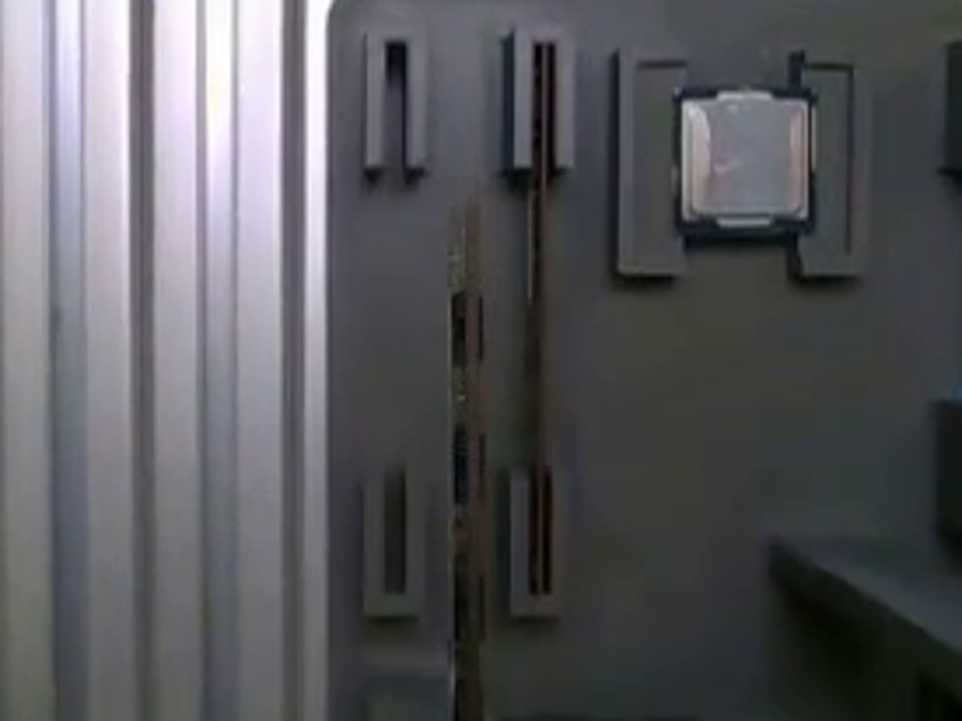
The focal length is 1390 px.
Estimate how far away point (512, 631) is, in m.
0.358
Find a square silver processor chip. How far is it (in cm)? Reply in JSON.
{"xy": [750, 141], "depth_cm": 34.2}
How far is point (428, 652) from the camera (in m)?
0.356
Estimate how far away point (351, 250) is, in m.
0.353
